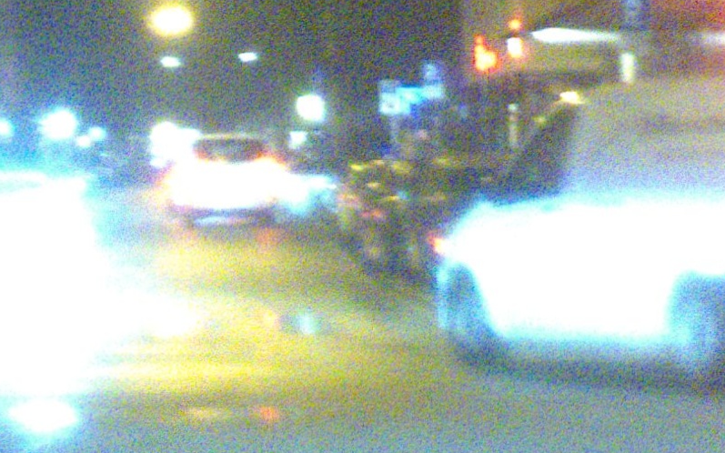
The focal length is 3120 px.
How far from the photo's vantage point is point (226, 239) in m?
66.7

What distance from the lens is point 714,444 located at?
13.7 meters

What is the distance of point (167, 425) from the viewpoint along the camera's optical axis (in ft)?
47.8

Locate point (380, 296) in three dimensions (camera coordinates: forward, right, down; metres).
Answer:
(34.41, 0.20, 0.77)

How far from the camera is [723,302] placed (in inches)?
687

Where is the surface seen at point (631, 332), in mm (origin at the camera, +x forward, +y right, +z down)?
(18867, 1629, 638)

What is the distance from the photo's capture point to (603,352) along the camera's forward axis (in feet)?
63.5

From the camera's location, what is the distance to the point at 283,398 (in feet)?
55.1

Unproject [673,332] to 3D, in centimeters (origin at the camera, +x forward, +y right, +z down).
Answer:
(1828, 183, 62)

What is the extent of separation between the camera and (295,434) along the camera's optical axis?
1394 centimetres

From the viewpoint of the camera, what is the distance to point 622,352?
19.1 metres

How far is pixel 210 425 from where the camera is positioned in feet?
47.0
